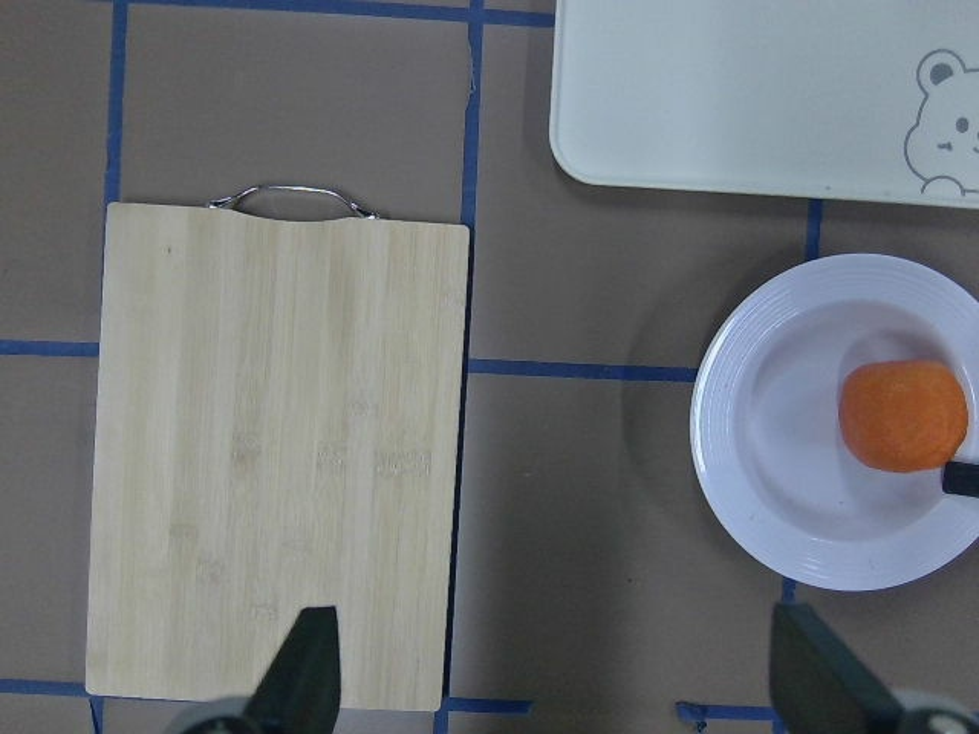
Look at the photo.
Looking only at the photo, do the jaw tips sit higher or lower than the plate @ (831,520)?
lower
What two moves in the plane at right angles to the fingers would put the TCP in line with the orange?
0.235m right and 0.003m up
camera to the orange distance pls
0.431m
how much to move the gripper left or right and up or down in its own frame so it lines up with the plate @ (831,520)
0.216m right and 0.082m down
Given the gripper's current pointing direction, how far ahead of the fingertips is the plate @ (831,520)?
0.318m
